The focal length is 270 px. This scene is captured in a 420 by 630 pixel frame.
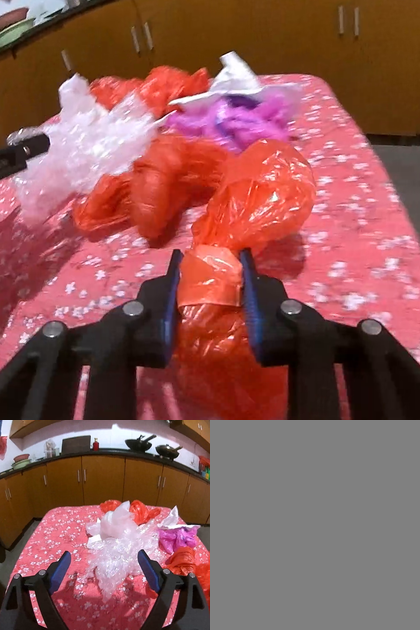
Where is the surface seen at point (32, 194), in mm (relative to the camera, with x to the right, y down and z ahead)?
(-178, -12, 226)

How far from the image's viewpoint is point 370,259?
0.502 feet

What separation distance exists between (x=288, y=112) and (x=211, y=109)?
72 millimetres

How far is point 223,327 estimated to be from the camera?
92 mm

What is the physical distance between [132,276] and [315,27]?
94.6 cm

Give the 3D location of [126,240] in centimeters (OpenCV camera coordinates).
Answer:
(-6.6, 2.4, 20.6)

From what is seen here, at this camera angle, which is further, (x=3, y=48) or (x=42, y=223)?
(x=3, y=48)

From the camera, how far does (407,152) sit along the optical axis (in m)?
0.92

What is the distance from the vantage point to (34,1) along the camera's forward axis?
44.82 inches

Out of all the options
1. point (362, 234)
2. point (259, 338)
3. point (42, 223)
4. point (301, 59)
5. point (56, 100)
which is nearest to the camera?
point (259, 338)

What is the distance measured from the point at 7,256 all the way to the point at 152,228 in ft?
0.56

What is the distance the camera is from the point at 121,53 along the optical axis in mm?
901

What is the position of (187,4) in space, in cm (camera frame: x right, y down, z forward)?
(-8.1, -71.2, 72.7)

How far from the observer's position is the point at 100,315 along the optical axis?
0.526ft

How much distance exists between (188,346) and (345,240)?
132 mm

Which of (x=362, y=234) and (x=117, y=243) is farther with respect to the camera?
(x=117, y=243)

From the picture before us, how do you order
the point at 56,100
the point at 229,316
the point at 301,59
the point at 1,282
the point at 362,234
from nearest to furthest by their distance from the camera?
the point at 229,316
the point at 362,234
the point at 1,282
the point at 301,59
the point at 56,100

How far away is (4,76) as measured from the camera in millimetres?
907

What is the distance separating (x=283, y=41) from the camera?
2.541ft

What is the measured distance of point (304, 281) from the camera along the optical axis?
15.5cm

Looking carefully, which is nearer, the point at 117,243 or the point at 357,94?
the point at 117,243

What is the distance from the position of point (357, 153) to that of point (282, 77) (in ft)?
0.74

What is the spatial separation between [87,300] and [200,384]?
100 millimetres
